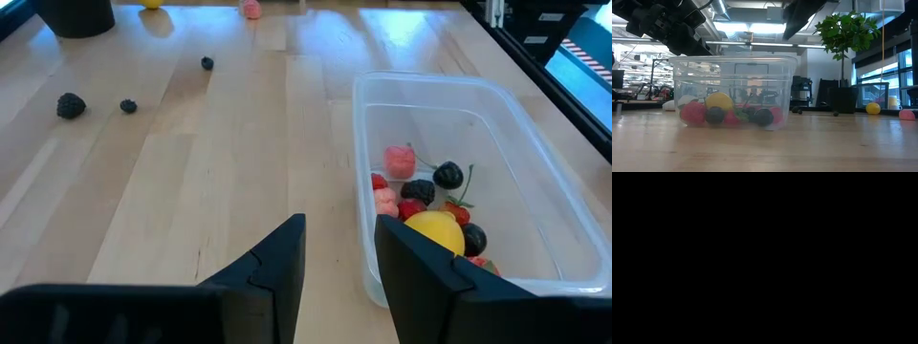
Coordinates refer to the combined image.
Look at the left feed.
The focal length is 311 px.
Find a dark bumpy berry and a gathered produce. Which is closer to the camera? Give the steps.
Dark bumpy berry: pixel (69, 106), depth ≈ 32.6 cm
Gathered produce: pixel (425, 201), depth ≈ 27.0 cm
Depths: 27.0 < 32.6
Closer: gathered produce
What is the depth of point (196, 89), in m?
0.378
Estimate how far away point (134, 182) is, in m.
0.280
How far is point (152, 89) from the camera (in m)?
0.374
